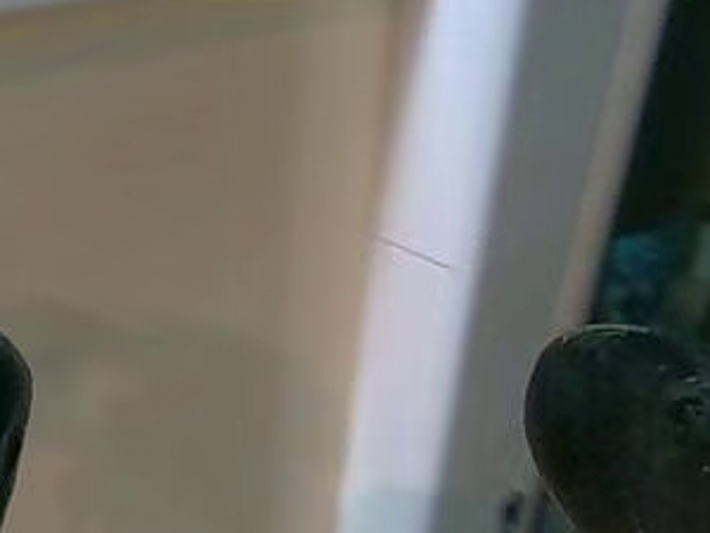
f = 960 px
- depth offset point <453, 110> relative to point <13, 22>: 20.2 cm.
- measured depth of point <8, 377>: 9.4 cm.
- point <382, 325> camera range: 65.5 cm.
